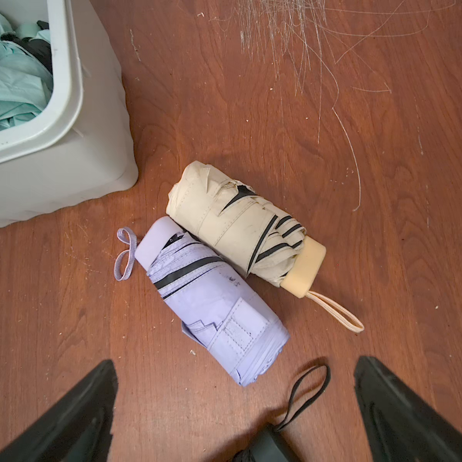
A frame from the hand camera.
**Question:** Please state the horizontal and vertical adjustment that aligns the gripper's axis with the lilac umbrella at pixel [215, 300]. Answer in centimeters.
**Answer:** left by 2.5 centimeters, then down by 6.3 centimeters

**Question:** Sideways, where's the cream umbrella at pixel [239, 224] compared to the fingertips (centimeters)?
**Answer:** left by 0.4 centimeters

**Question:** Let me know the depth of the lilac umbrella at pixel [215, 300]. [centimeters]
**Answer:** approx. 22.2 centimeters

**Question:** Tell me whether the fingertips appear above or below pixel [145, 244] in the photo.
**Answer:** below

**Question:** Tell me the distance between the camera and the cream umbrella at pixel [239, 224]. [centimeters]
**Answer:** approx. 23.3 centimeters

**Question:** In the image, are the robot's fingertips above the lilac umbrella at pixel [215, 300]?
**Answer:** no

